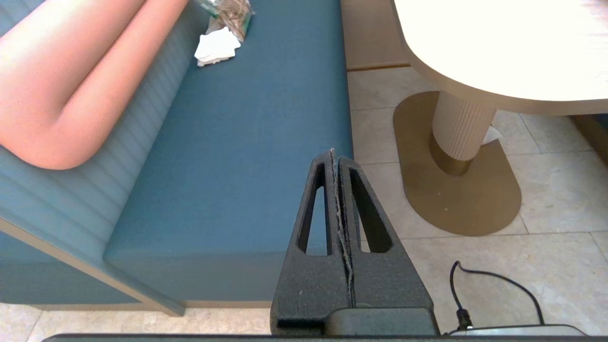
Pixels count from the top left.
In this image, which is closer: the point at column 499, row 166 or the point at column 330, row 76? It looks like the point at column 330, row 76 is nearer.
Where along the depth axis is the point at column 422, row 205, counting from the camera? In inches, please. 47.2 inches.
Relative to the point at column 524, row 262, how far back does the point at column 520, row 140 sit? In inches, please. Approximately 11.3 inches.
